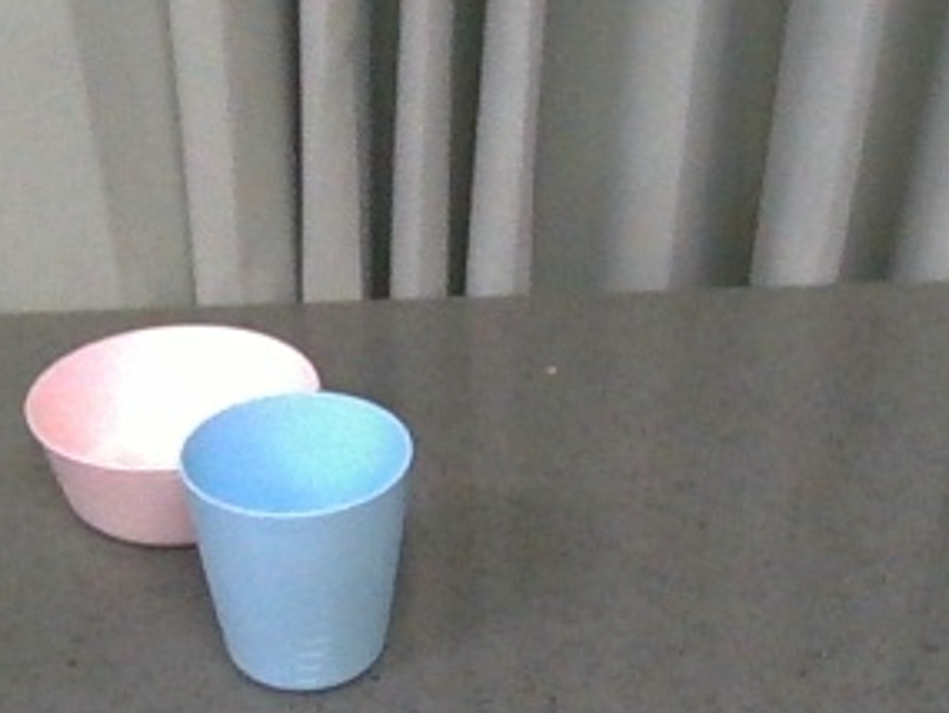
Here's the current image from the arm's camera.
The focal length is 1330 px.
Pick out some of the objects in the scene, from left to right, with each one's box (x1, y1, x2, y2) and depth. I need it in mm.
pink bowl: [23, 323, 320, 546], 577 mm
light blue cup: [180, 393, 413, 690], 469 mm

